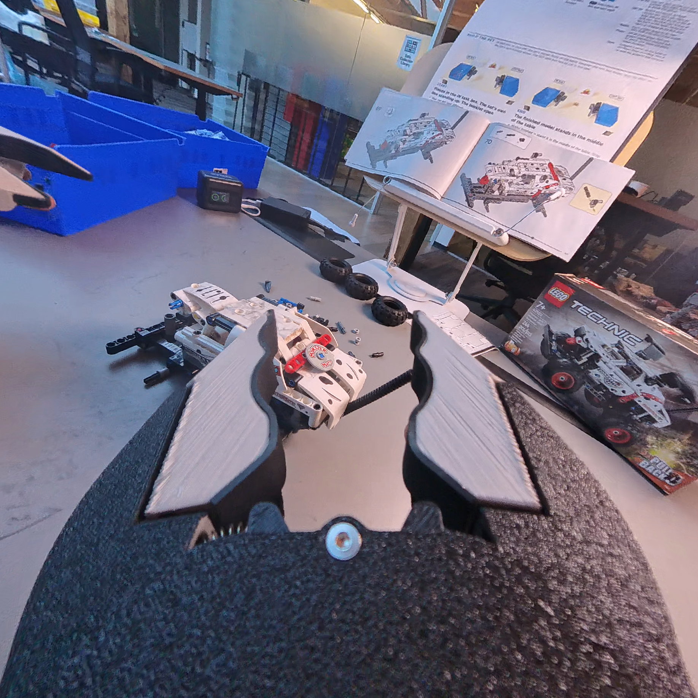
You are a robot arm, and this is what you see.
Q1. what is distance of point 27,598 to the camera
A. 144 millimetres
B. 101 millimetres
C. 49 millimetres
D. 71 millimetres
A1. A. 144 millimetres

Q2. So is point 219,457 further from the camera than 100 millimetres, would you say?
A. No
B. Yes
A2. A. No

Q3. Guess how far point 3,90 is from the lens.
A. 422 millimetres
B. 218 millimetres
A3. A. 422 millimetres

Q4. Need depth of point 150,547 from the camera.
A. 55 millimetres
B. 5 millimetres
C. 12 millimetres
D. 25 millimetres
A4. A. 55 millimetres

Q5. What's the z-distance of point 530,58 from the camera?
A. 1179 millimetres
B. 706 millimetres
C. 423 millimetres
A5. C. 423 millimetres

